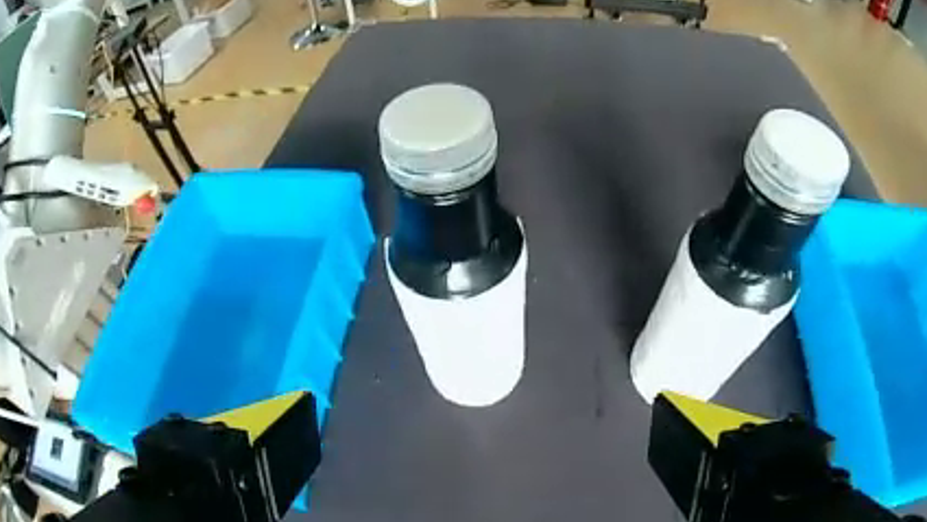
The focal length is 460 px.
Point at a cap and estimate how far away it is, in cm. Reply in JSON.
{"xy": [439, 125], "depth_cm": 14.3}
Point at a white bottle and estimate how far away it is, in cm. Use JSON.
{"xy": [727, 295], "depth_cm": 17.9}
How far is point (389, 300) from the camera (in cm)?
33.0
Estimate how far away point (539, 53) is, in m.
0.559
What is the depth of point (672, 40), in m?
0.592
